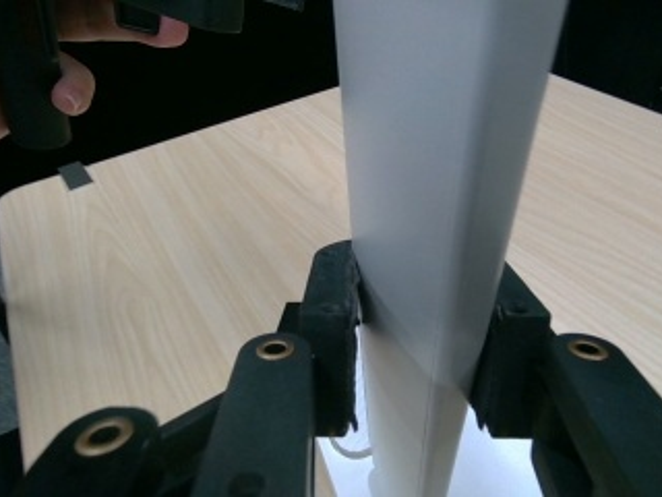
> Estimate depth: point (613, 168). (Unit: cm) Leave out the unit.
38.1
> Estimate depth: point (352, 444). (Unit: cm) Leave out the unit.
21.8
> Estimate depth: point (216, 373). (Unit: cm) Leave out the unit.
26.2
> Estimate depth: point (96, 278). (Unit: cm) Leave out the unit.
33.0
> Estimate depth: point (228, 56). (Unit: cm) Leave out the unit.
108.1
> Estimate depth: point (19, 30). (Unit: cm) Leave out the unit.
18.5
> Given 13 cm, is point (652, 367) nearer the camera than that? (Y/N)
N
